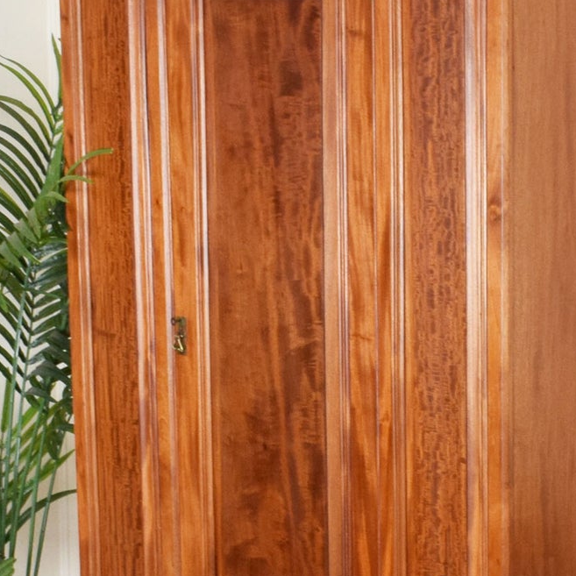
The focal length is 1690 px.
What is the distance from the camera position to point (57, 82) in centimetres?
473

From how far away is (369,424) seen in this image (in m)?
3.19

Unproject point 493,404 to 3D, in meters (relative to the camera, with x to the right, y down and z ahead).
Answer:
(0.36, 0.21, 2.98)

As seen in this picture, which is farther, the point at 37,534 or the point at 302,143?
the point at 37,534

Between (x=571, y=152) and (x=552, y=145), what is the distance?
5 cm

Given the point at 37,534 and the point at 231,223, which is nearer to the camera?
the point at 231,223

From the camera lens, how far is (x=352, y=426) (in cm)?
321

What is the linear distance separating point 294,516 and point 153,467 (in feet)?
1.32

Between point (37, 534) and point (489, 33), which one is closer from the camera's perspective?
point (489, 33)

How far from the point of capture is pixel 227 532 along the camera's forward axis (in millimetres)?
3455

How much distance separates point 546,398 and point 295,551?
634mm

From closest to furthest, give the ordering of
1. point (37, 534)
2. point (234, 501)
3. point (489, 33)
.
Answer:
point (489, 33) < point (234, 501) < point (37, 534)

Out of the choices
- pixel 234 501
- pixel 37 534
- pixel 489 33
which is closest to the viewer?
pixel 489 33

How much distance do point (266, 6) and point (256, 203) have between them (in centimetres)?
37

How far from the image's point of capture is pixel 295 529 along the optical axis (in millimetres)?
3333

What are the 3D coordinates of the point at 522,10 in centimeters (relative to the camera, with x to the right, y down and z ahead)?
(40, -47, 293)

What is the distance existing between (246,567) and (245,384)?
378mm

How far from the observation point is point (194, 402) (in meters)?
3.49

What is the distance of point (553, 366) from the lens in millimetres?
3042

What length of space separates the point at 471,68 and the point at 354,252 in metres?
0.43

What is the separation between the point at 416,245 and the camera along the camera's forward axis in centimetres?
308

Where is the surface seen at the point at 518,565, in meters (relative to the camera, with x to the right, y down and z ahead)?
(0.41, 0.50, 3.00)

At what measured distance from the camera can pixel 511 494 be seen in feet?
9.79
